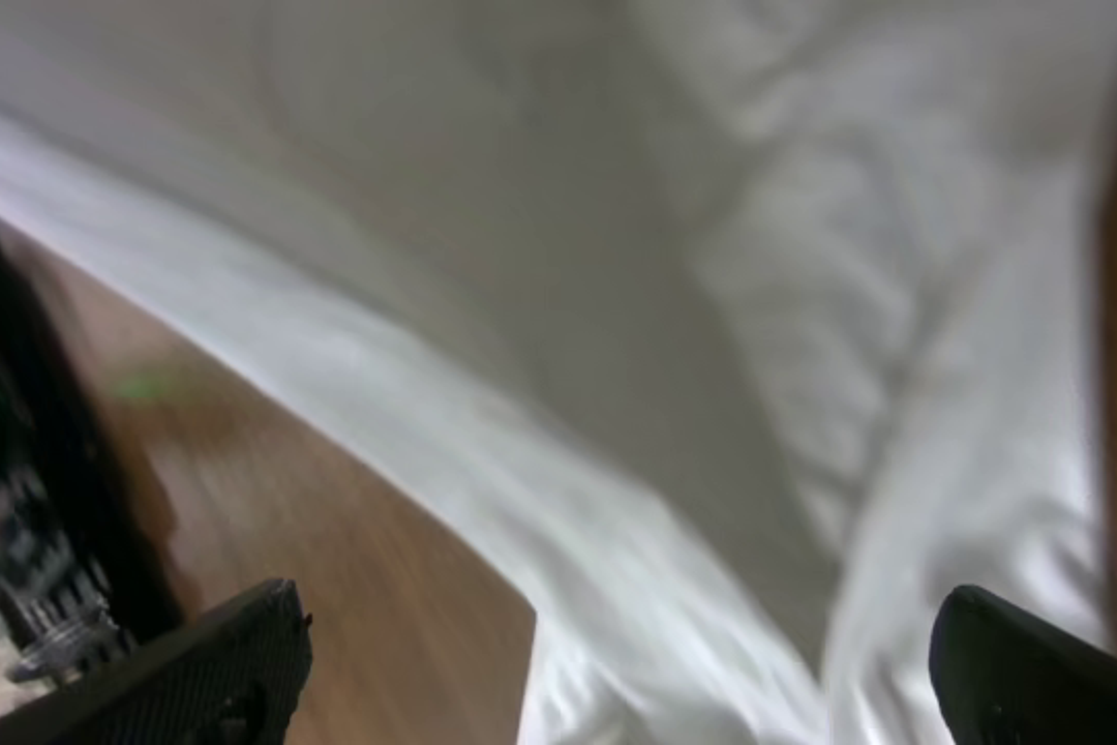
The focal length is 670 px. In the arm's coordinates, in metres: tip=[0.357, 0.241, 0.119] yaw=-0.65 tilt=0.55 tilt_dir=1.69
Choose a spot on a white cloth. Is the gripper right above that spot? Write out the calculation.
White cloth: at (638, 255)
Where the gripper would land: (781, 465)
Error right in the picture ≈ -0.049 m
Error up in the picture ≈ 0.068 m
Picture right, in the arm's axes = (cos(yaw), sin(yaw)) = (cos(-0.65), sin(-0.65)) = (0.796, -0.605)
Picture up, in the arm's axes = (-sin(yaw), cos(yaw)) = (0.605, 0.796)
Move = error right × picture right + error up × picture up = -0.049 × (0.796, -0.605) + 0.068 × (0.605, 0.796) = (0.002, 0.084) m
Target = tip + move = (0.357, 0.241) + (0.002, 0.084) = (0.359, 0.325) m
Distance to move = √(0.002² + 0.084²) = 0.084 m
Lined up (within 0.02 m)? 0.084 ≥ 0.02, so no
